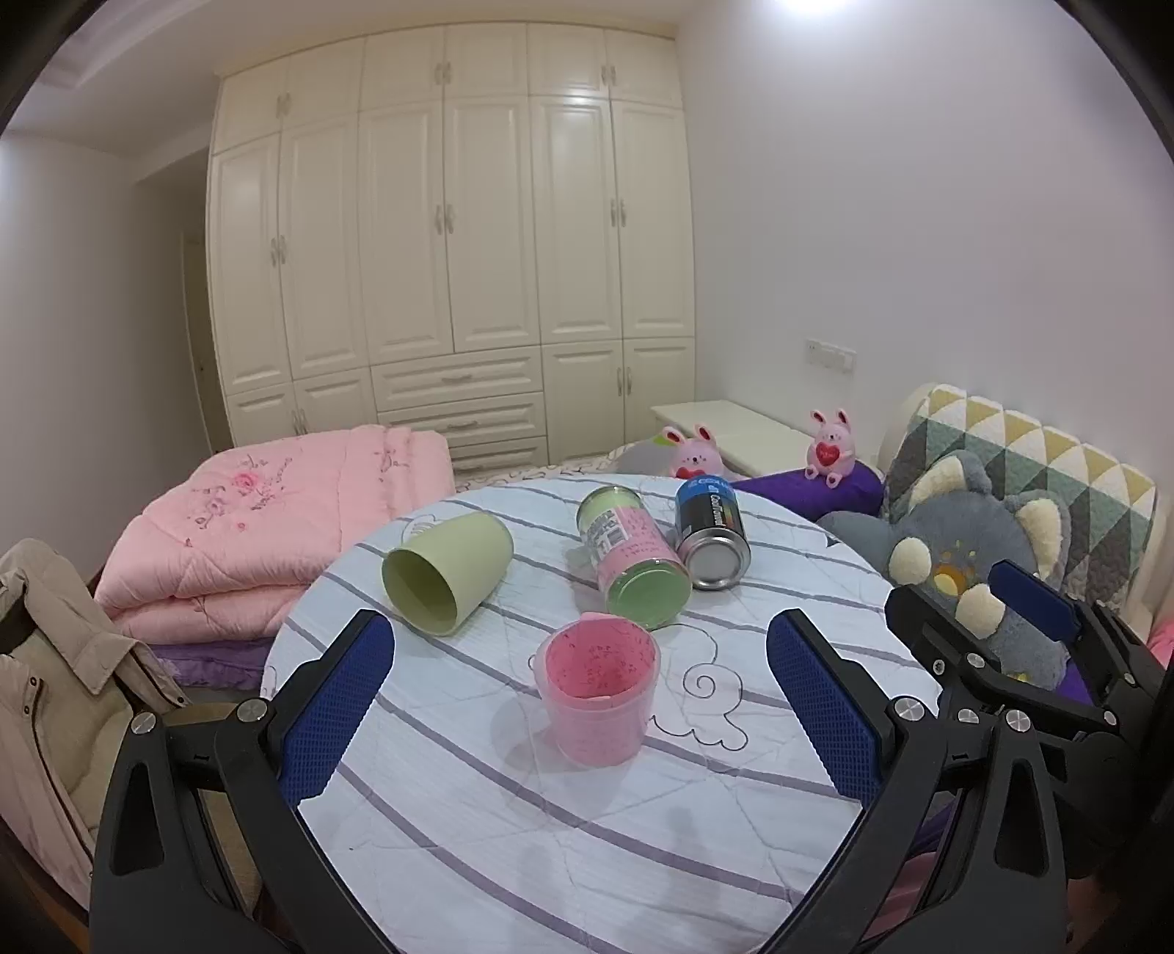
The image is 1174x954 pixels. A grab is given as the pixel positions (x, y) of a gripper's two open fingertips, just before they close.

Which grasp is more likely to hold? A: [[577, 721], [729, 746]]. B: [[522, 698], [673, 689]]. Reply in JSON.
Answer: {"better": "B", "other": "finger_hits_object"}

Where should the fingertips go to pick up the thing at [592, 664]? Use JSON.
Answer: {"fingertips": [[519, 692], [674, 688]]}

